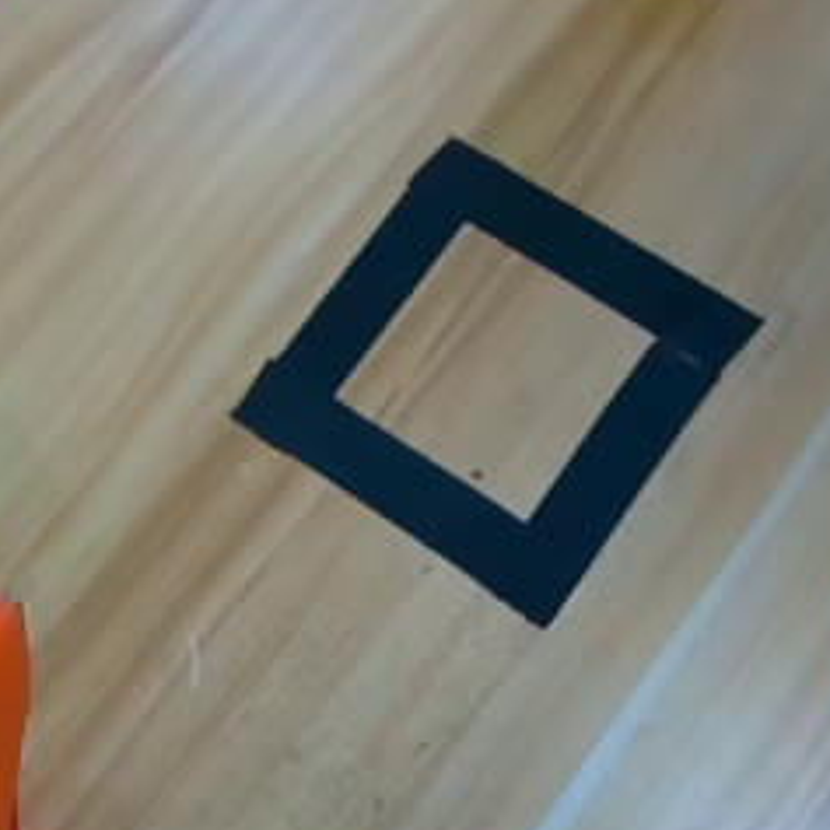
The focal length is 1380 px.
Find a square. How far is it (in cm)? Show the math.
Position in the image: (534, 562)
Edges: (350, 268), (649, 475)
Apparent size = sqrt((649 - 350)^2 + (475 - 268)^2) = 364 px
Actual size: about 10.1 cm
Depth = focal length * actual size / apparent size = 1380 * 10.1 / 364 = 38.3 cm
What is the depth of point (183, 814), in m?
0.348
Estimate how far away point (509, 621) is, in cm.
35.0
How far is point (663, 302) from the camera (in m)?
0.367
